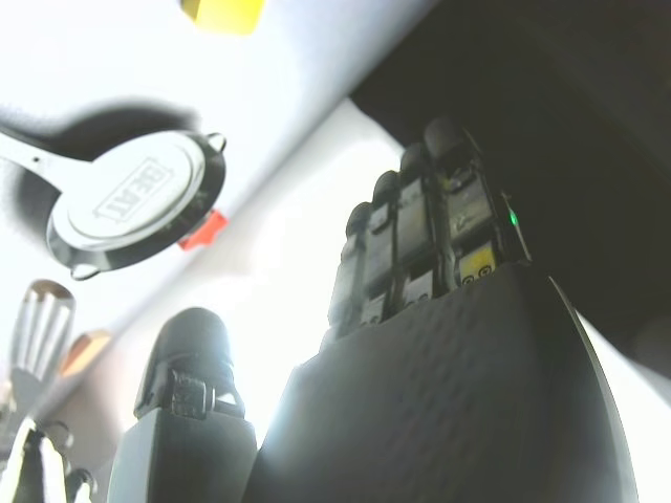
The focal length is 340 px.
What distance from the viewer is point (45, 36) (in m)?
0.163

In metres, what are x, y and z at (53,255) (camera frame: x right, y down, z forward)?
(-0.216, -0.009, 0.242)

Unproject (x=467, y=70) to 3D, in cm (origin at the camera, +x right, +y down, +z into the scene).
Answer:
(17.7, -32.3, 56.4)

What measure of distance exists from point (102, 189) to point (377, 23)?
1.202ft

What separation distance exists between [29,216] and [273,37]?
0.229 m

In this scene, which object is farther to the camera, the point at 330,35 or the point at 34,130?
the point at 330,35

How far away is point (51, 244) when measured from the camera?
238 mm

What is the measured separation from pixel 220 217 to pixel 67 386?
312 millimetres

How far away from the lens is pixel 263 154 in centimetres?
43.2

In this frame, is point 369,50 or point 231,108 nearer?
point 231,108

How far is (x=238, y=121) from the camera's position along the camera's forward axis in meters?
0.341

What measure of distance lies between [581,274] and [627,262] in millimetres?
69

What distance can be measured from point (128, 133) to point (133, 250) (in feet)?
0.417

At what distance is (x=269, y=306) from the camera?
1.611 ft

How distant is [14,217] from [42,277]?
0.081 m

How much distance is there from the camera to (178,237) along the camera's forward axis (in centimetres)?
36.5

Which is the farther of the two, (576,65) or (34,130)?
(576,65)

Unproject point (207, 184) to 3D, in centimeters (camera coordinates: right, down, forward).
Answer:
(-15.6, -8.5, 35.5)

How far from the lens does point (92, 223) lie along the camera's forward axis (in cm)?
27.9

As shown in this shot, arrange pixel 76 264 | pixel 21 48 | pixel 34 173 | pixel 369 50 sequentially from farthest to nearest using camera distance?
pixel 369 50 > pixel 76 264 > pixel 34 173 > pixel 21 48

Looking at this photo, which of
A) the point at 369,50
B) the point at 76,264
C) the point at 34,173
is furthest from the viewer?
the point at 369,50

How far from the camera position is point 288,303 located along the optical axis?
49.3 cm

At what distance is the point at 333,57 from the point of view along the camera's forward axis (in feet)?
1.311
